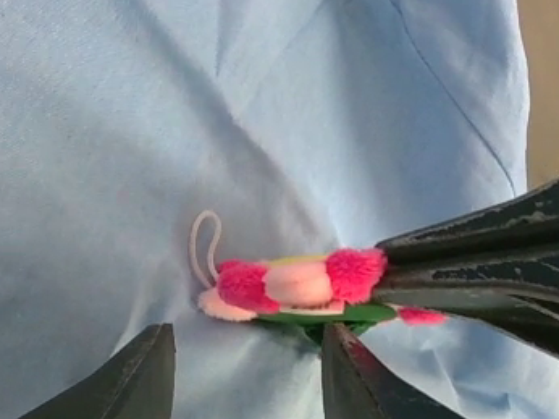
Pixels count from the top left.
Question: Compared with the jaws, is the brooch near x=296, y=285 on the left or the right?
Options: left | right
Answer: right

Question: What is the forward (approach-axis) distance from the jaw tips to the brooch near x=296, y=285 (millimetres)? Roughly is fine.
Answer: 11mm

